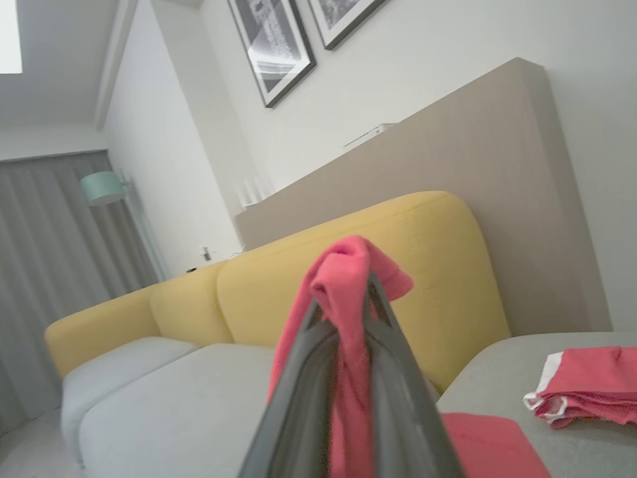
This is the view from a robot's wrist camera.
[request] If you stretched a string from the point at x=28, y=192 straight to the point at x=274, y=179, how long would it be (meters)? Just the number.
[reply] 2.32
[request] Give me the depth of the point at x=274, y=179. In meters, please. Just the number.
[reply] 1.88
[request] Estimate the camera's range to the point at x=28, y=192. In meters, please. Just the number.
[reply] 2.80
